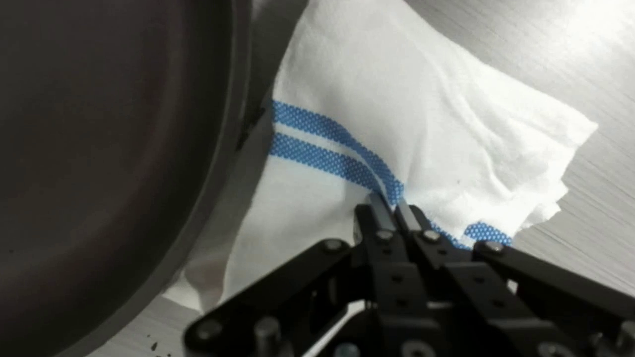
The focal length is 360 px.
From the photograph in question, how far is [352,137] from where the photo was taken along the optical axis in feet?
0.551

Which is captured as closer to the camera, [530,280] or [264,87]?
[530,280]

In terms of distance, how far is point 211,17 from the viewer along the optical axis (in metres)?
0.164

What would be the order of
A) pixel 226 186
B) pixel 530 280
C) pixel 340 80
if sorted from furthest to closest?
pixel 226 186
pixel 340 80
pixel 530 280

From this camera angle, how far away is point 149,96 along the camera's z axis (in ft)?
0.583

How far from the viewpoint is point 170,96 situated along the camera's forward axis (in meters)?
0.178

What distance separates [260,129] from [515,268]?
123 mm

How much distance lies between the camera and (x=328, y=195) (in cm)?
17.3

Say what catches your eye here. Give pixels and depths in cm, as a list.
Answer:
- towel [357, 74]: 16.5 cm
- pan [99, 163]: 18.4 cm

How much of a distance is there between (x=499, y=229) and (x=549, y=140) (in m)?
0.052

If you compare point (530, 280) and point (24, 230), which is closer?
point (530, 280)

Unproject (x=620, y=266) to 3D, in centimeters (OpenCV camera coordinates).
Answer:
(18.2, 5.2, 21.9)

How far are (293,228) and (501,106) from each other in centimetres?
11.8

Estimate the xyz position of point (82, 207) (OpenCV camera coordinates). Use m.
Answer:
(-0.121, 0.014, 0.189)

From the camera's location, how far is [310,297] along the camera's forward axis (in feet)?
0.334

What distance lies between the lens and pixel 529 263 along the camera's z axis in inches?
4.49

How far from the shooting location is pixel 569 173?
0.658 feet

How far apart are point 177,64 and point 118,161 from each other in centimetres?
5.8
